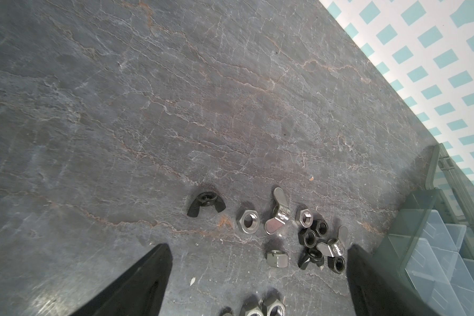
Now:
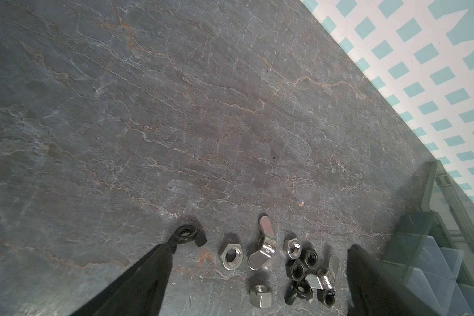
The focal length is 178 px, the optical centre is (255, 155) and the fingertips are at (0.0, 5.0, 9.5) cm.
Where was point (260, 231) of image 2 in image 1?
[274, 201]
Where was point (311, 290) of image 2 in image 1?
[322, 256]
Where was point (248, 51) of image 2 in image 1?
[258, 33]
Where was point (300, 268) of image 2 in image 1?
[312, 236]
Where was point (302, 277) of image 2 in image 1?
[314, 245]
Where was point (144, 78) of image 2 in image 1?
[163, 55]
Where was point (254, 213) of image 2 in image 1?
[268, 185]
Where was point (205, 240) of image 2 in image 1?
[224, 206]
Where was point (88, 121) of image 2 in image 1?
[114, 93]
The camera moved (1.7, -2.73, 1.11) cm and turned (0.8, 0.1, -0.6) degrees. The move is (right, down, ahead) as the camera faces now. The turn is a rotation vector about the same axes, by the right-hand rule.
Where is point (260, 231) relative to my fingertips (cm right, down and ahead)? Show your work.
Match in image 1: (274, 201)
Lens distortion: small, but non-square pixels can throw off triangulation
Depth by eye ≈ 21.9 cm
Right of the camera ≈ 0.6 cm
Down from the camera ≈ 8.8 cm
From the fingertips = (right, down, depth) − fingertips = (0.6, 8.8, 21.9) − (0.0, 5.0, 9.5) = (0.6, 3.8, 12.4) cm
Between the fingers? no
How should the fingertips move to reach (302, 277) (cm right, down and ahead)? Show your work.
Match in image 1: (314, 245)
Lens distortion: small
Without the rotation = (314, 245) rotated by (-0.8, -0.1, 0.6) degrees = (313, 249)
Disparity in y = 249 − 277 = -28 px
Pixels from centre = 249 − 155 = 94 px
Depth = (focal length × move down − pixels from centre × move ahead) ÷ disparity = (178 × (-2.73) − 94 × 1.11) ÷ (-28) = (-485.94 − 104.34) ÷ (-28) = -590.28 ÷ (-28) = 21.1 cm
Right of the camera ≈ 5.5 cm
Down from the camera ≈ 13.6 cm
From the fingertips = (right, down, depth) − fingertips = (5.5, 13.6, 21.1) − (0.0, 5.0, 9.5) = (5.5, 8.6, 11.6) cm
Between the fingers? no
